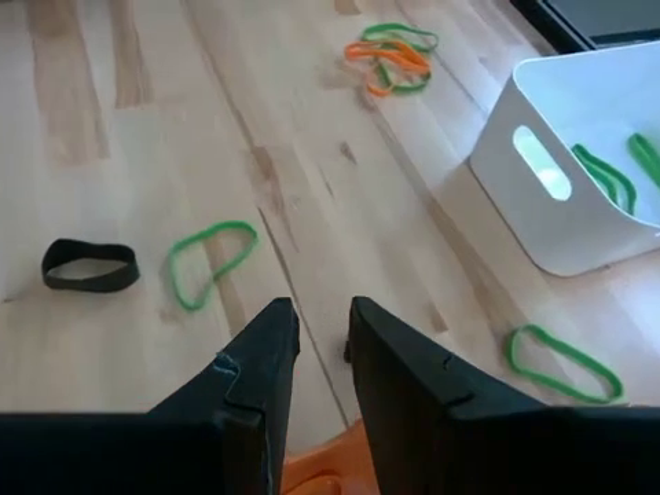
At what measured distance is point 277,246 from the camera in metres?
0.297

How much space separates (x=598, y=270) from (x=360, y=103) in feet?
0.726

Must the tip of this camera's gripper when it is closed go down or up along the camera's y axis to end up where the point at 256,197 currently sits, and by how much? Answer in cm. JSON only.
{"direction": "up", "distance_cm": 5.3}

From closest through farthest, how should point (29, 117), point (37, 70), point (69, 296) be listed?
point (69, 296) → point (29, 117) → point (37, 70)

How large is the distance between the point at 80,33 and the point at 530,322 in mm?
420

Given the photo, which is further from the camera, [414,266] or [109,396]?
[414,266]

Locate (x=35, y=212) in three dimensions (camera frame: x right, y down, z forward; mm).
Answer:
(-191, -23, 273)

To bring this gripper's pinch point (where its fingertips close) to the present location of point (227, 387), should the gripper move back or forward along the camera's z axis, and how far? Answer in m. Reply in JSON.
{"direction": "back", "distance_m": 0.047}

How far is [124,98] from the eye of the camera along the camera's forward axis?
336 millimetres

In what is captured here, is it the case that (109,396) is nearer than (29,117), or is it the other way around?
(109,396)

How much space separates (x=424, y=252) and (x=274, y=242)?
4.11 inches

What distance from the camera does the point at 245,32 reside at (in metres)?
0.403

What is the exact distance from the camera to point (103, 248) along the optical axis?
0.266m

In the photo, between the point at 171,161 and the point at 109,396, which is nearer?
the point at 109,396

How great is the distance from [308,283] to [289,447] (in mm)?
98

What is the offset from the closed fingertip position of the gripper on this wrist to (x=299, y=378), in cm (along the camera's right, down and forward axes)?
(-1.8, 5.7, 14.8)

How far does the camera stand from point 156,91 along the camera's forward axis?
13.61 inches

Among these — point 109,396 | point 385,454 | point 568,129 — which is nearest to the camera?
point 385,454

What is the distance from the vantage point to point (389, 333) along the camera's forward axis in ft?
0.282

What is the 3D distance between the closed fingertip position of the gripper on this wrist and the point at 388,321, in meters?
0.021

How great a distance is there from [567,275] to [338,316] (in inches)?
6.65

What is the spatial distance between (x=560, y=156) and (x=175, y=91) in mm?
281

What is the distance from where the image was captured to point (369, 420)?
9.1 centimetres

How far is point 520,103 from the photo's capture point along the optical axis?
303mm

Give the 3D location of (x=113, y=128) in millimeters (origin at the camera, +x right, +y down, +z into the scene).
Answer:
(-162, -89, 319)

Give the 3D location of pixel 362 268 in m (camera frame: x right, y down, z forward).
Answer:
(0.021, 0.014, 0.303)

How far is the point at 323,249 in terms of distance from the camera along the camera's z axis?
30.4 cm
